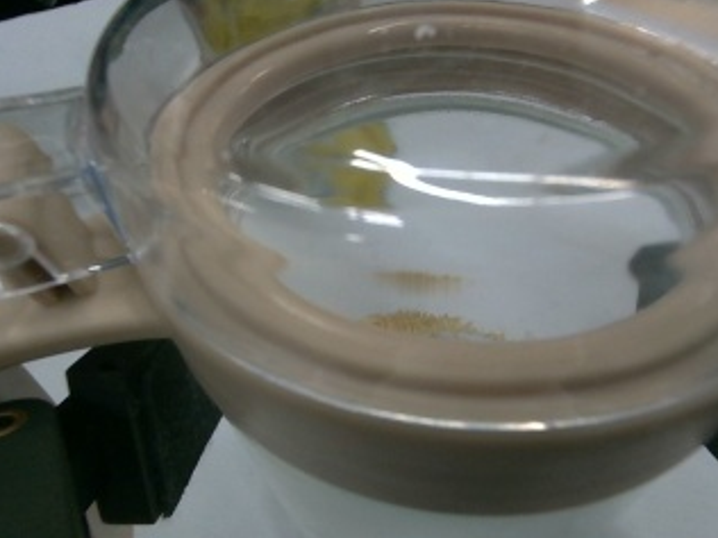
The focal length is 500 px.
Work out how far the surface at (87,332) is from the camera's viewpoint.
In camera coordinates, the surface at (87,332) has a depth of 7.2 cm.
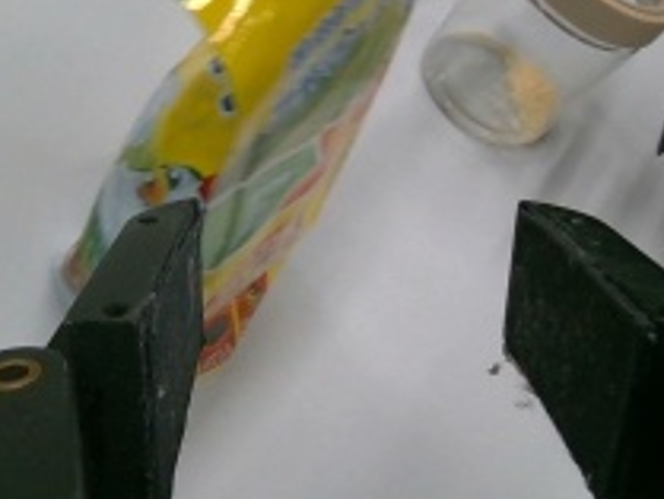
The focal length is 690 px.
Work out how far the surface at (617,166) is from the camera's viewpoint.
In camera coordinates, the surface at (617,166) has a depth of 39.7 cm.
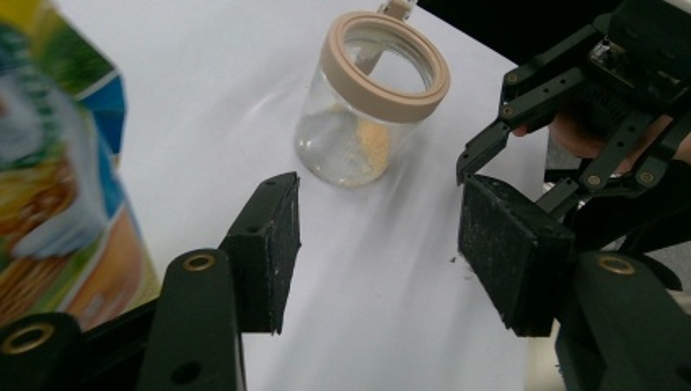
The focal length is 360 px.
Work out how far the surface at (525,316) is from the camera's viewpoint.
In camera coordinates, the surface at (525,316) has a depth of 7.5 cm.
